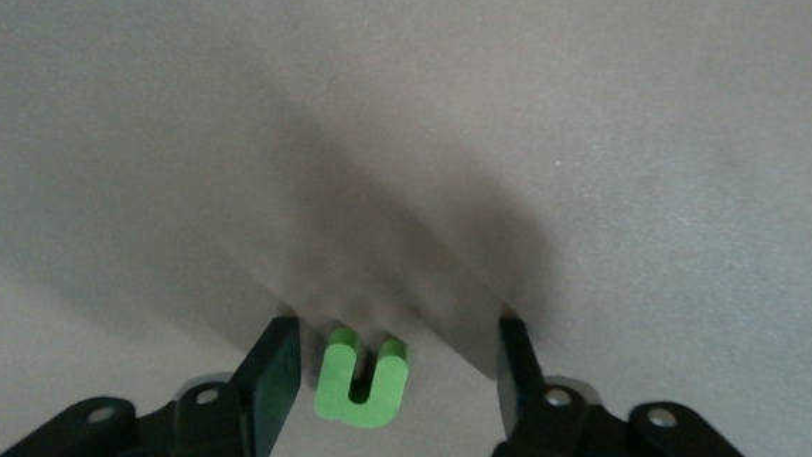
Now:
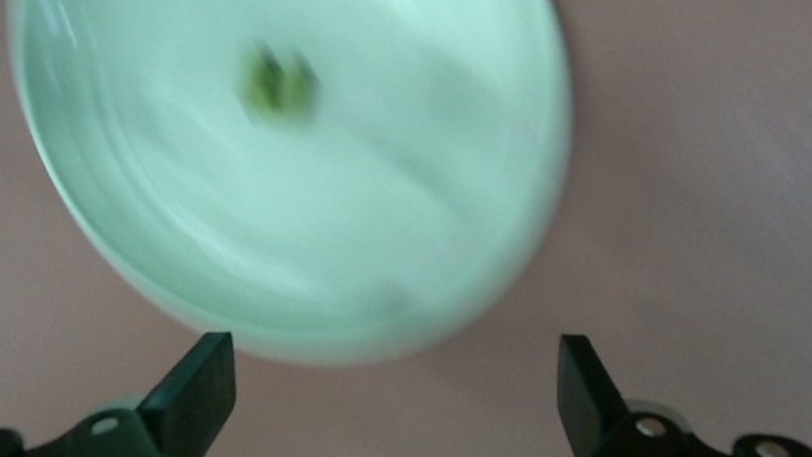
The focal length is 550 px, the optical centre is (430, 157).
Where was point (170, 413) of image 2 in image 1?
on the gripper
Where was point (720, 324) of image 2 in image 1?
out of view
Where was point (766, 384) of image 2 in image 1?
[265, 30]
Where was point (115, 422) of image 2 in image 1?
on the gripper
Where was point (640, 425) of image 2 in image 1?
on the gripper
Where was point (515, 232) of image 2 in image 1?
out of view
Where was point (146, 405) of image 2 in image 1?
on the gripper
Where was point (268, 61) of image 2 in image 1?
out of view
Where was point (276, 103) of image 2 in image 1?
out of view
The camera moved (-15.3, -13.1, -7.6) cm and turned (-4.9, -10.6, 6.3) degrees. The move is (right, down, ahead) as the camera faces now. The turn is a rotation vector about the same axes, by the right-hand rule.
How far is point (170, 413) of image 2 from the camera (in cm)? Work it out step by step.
In image 1: it moves with the camera, so can't triangulate
Depth ≈ 11.6 cm
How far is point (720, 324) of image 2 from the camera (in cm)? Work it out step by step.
In image 1: out of view, so can't triangulate
Depth ≈ 21.2 cm
